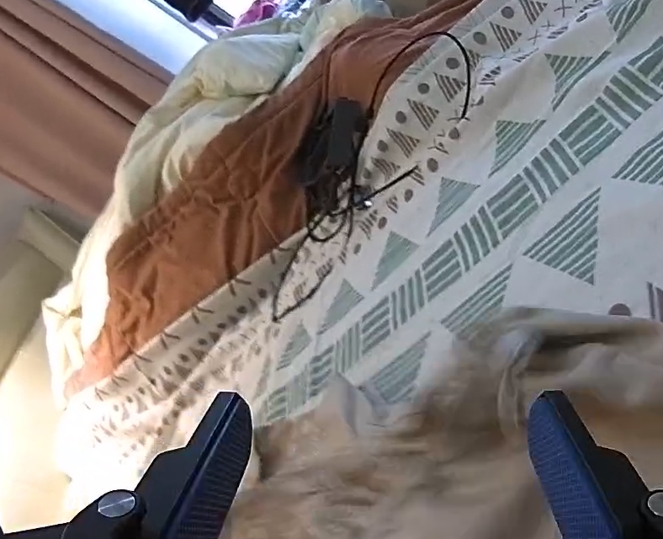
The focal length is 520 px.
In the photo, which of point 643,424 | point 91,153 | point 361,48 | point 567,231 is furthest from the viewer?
point 91,153

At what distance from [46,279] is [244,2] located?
1.50 meters

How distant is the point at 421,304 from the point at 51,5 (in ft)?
5.09

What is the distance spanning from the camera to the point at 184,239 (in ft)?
2.72

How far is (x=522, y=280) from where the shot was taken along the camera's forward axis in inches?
12.12

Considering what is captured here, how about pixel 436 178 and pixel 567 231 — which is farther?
pixel 436 178

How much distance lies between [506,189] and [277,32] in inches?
34.54

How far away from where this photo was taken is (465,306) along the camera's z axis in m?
0.35

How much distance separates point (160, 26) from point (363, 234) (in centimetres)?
152.9

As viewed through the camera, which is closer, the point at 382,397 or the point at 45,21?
the point at 382,397

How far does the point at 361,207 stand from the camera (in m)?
0.65

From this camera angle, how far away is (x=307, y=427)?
429 millimetres

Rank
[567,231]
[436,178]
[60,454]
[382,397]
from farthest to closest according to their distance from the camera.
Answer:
1. [60,454]
2. [436,178]
3. [382,397]
4. [567,231]

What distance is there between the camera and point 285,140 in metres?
0.76

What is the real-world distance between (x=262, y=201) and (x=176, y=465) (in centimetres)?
70.3

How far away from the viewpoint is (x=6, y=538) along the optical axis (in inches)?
2.72

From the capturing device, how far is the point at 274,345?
0.64m

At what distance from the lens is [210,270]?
796 mm

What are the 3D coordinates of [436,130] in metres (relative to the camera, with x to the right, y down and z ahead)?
(0.114, -0.154, 0.550)

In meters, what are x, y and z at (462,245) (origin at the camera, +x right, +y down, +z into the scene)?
(0.101, -0.019, 0.392)

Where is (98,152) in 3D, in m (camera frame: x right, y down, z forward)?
(-0.797, -0.393, 1.604)

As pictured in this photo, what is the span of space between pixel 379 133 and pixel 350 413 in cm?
37.0

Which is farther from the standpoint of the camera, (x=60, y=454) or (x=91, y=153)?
(x=91, y=153)
